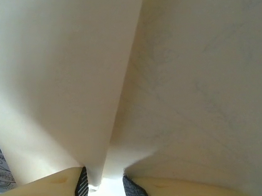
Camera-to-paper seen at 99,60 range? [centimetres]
around 6.9 cm
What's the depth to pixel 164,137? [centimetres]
around 7.3 cm
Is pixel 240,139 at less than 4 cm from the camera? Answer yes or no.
no
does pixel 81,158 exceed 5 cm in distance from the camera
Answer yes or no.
yes
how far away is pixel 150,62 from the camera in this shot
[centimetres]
around 6.2 cm
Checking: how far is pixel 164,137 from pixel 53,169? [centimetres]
around 5.8 cm
